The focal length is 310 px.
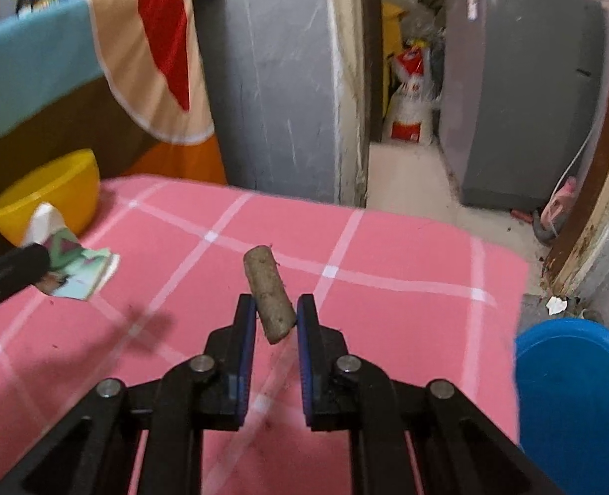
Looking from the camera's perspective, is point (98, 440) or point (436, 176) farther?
point (436, 176)

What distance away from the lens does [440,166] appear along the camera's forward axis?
47.71 inches

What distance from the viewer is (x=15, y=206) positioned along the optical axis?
169 mm

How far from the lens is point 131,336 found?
0.178 metres

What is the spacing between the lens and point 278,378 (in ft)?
0.522

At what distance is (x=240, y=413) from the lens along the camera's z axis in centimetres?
6.7

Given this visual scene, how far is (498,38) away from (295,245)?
2.856ft

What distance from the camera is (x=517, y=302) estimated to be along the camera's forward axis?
0.619 ft

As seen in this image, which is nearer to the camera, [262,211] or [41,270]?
[41,270]

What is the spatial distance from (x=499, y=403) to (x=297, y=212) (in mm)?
213

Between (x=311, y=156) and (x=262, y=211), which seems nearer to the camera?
(x=262, y=211)

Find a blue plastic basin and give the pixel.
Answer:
(582, 416)

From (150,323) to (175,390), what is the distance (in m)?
0.144

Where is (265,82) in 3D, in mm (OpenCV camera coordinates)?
(-74, -331, 546)

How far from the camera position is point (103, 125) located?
31.4cm

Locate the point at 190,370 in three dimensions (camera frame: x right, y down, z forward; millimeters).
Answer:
(-29, 33, 72)

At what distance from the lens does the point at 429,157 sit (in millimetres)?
1260

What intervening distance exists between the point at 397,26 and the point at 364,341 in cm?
142.4
